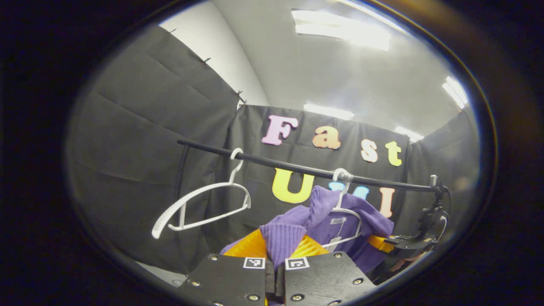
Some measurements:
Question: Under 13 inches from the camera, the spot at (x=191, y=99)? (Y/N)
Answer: N

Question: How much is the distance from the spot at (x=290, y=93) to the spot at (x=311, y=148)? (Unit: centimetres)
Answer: I get 217.8 centimetres.

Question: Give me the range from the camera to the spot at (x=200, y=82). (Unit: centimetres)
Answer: 84.9 centimetres.

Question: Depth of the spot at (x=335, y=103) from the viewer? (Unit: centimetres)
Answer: Roughly 256.7 centimetres from the viewpoint.

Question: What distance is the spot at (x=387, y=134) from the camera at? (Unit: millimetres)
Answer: 1112 millimetres from the camera.

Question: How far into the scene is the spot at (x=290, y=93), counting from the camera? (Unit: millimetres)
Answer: 2699 millimetres, roughly.

